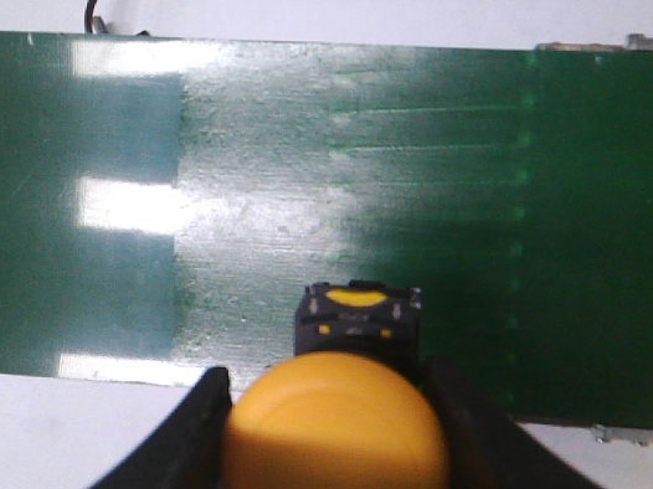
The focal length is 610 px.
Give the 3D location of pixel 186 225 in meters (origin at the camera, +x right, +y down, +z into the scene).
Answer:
(-0.059, -0.008, 0.258)

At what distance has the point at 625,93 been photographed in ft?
0.787

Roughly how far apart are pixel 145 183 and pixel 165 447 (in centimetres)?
19.1

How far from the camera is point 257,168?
0.254 m

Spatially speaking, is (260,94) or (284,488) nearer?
(284,488)

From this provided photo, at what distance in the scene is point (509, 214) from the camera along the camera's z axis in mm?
245

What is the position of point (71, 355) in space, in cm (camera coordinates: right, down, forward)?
(-11.0, 4.8, 26.4)

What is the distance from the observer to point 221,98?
25.5 centimetres

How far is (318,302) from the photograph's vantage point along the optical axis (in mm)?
112

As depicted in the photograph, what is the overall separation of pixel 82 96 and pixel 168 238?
71mm

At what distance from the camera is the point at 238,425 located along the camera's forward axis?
95 mm

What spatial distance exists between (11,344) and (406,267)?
0.569 feet

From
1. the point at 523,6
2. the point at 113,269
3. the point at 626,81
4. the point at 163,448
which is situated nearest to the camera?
the point at 163,448

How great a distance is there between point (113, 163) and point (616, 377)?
223mm

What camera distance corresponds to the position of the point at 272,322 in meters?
0.255

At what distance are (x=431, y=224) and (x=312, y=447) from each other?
6.59 inches

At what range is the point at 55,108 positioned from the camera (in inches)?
10.31

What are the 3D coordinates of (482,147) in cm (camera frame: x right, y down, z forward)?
(6.2, -3.9, 24.6)

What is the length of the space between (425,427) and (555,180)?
0.175 m

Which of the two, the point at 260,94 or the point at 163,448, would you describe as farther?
the point at 260,94

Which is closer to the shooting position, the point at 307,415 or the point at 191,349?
the point at 307,415

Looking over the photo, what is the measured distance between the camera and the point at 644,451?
31.1cm

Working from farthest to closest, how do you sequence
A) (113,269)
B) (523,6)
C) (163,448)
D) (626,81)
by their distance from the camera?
(523,6), (113,269), (626,81), (163,448)
